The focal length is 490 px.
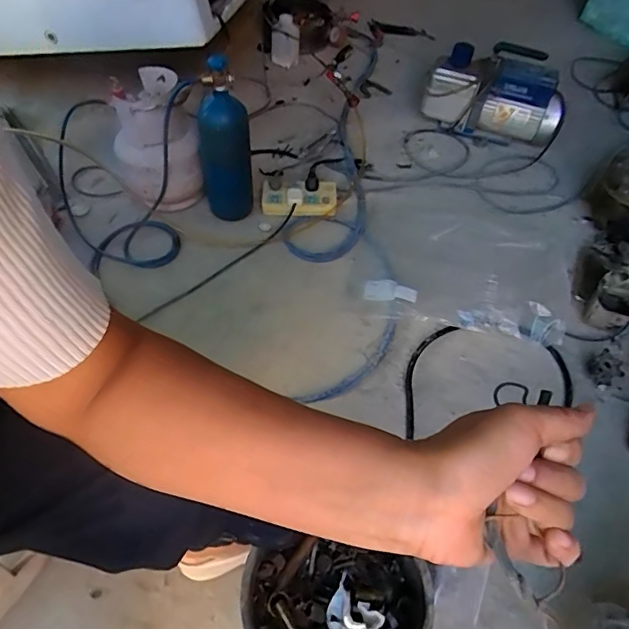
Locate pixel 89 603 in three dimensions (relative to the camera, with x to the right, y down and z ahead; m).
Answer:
(-0.319, 0.410, 0.697)

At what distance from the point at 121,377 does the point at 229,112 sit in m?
0.88

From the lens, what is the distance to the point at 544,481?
25.6 cm

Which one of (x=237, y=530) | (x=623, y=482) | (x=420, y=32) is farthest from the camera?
(x=420, y=32)

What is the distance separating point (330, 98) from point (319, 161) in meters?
0.27

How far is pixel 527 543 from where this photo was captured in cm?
27.1

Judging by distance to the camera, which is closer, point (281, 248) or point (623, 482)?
point (623, 482)

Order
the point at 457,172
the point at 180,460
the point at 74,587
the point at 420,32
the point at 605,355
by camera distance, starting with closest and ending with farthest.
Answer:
the point at 180,460 → the point at 74,587 → the point at 605,355 → the point at 457,172 → the point at 420,32

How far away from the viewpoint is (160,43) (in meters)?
1.13

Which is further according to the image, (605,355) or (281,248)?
(281,248)

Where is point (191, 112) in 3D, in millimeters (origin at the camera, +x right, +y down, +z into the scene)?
(-284, -469, 1138)

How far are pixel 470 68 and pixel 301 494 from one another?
4.472ft

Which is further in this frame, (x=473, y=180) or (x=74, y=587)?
(x=473, y=180)

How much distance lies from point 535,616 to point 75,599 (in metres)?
0.65

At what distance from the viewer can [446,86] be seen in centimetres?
134.8

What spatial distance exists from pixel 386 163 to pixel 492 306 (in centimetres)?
55.2

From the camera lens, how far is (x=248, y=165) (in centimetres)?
111.4

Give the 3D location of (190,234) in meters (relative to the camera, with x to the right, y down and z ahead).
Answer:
(-0.285, -0.182, 1.125)

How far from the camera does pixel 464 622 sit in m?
0.69

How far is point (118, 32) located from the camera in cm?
111.3

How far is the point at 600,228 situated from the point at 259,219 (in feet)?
2.70

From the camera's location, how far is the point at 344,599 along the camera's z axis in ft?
2.07

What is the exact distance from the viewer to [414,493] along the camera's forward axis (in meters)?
0.24
